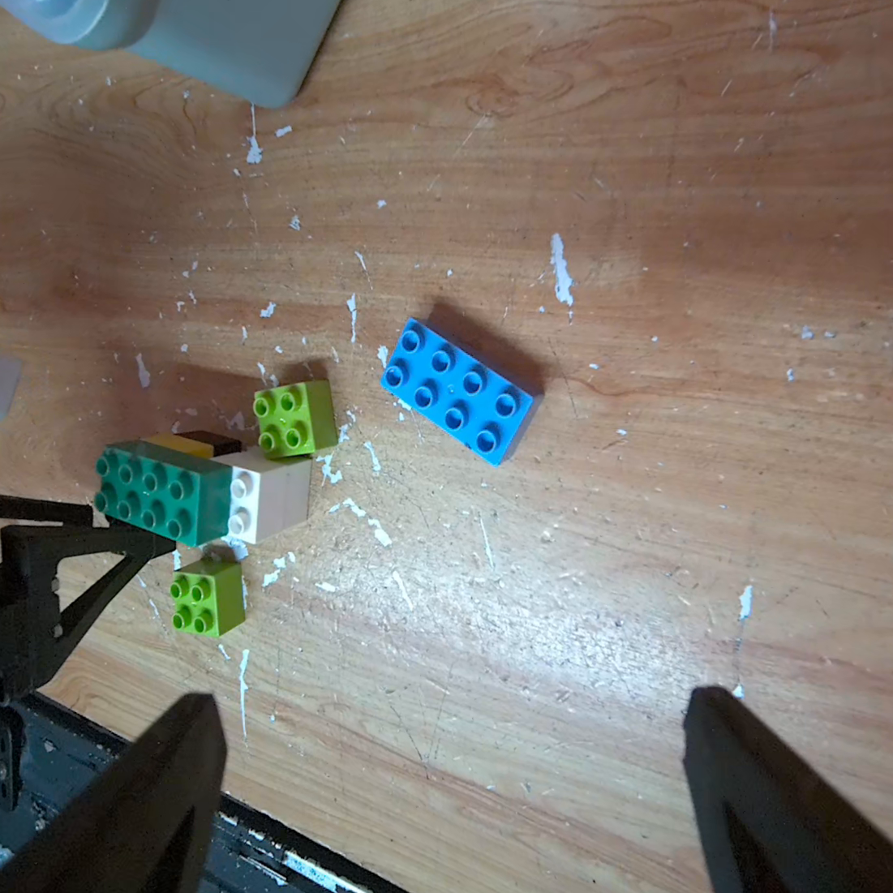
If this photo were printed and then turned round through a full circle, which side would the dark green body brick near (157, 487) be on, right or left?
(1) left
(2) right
1
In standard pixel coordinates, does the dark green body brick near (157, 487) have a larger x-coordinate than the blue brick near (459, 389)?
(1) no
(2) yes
1
